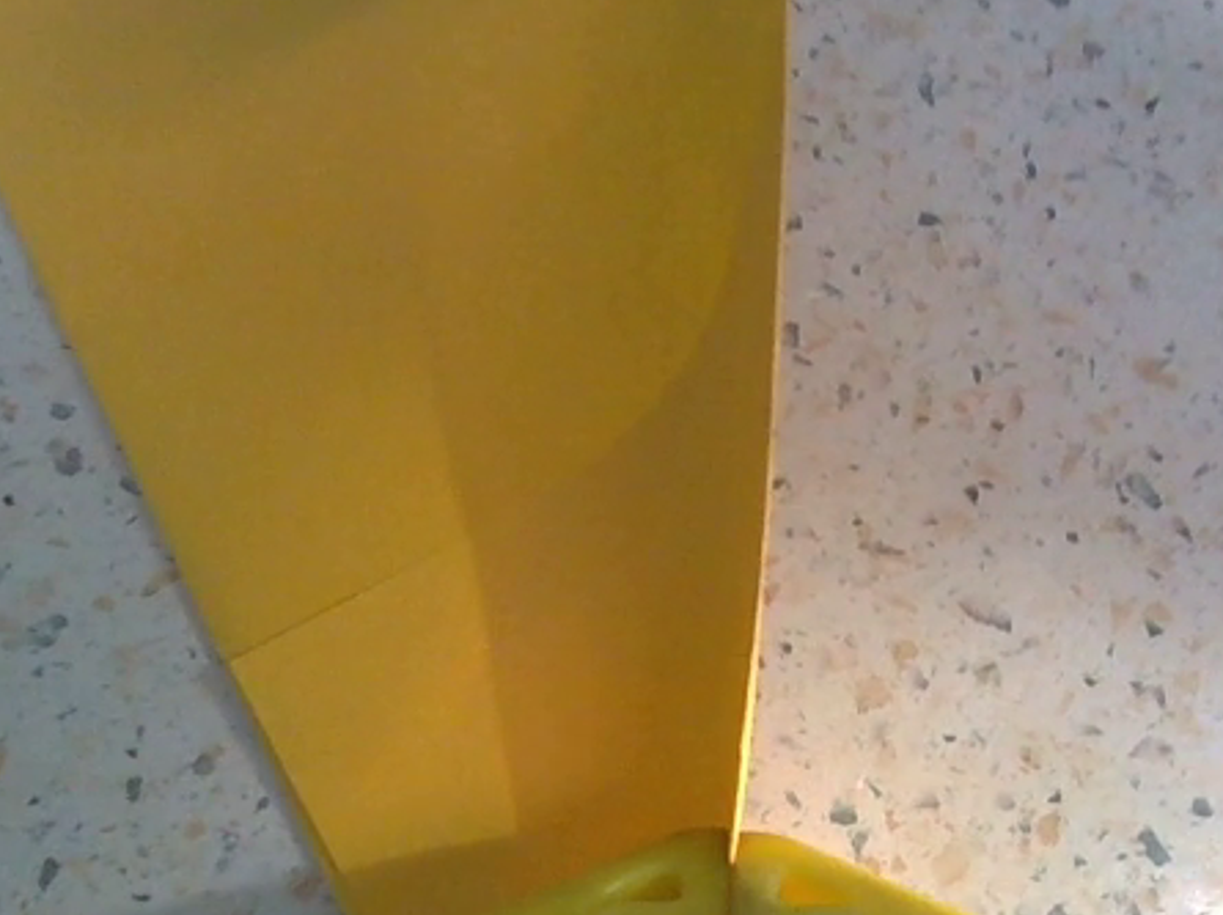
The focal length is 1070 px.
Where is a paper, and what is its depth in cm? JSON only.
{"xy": [380, 147], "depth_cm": 12.9}
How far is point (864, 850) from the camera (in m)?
0.110
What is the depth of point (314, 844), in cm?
10.3
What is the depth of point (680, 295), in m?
0.129
